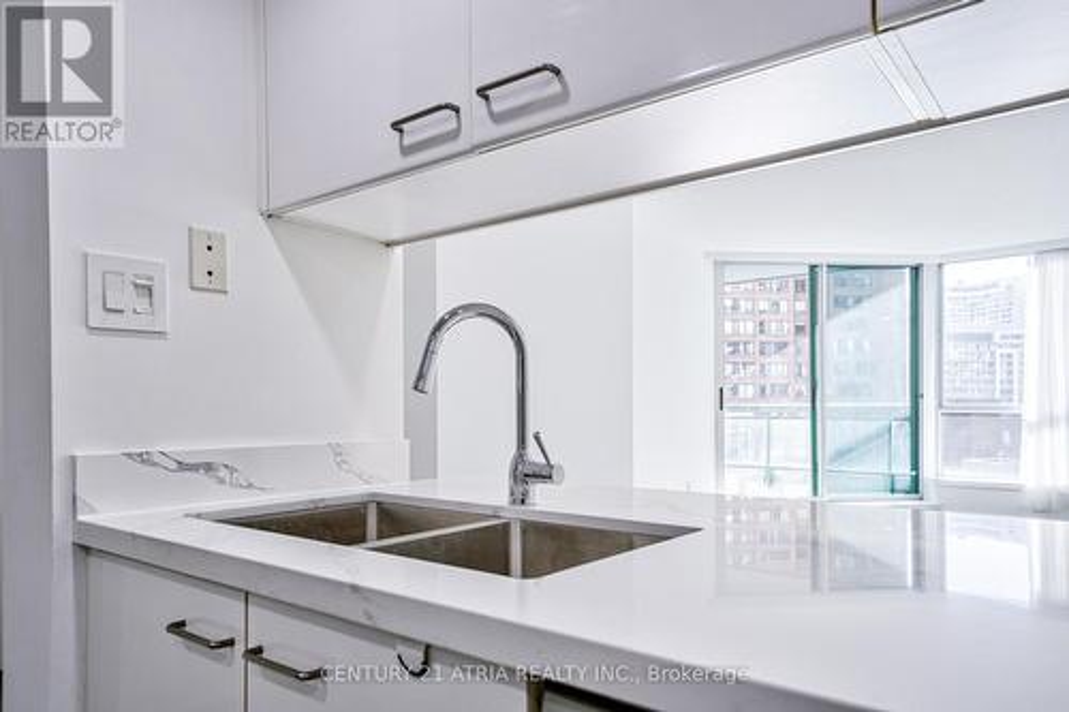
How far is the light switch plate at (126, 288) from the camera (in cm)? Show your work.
Endpoints: (85, 294), (167, 295)
Actual size ≈ 14.4 cm
Apparent size = √((167 - 85)² + (295 - 294)²) = 82 px
Focal length ≈ 720 px
Depth = focal length × actual size / apparent size = 720 × 14.4 / 82 = 126.4 cm
